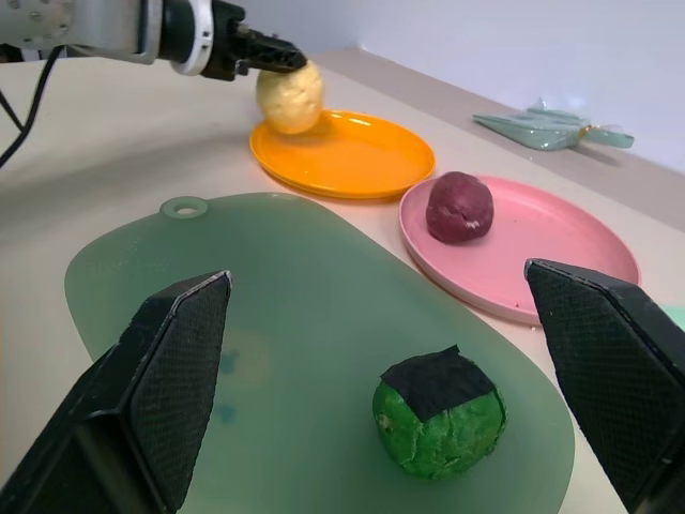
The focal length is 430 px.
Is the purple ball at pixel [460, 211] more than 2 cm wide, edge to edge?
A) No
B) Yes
B

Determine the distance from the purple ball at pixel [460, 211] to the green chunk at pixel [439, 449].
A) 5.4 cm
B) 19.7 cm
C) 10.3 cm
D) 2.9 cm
B

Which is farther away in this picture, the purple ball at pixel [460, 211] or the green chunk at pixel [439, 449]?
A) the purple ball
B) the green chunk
A

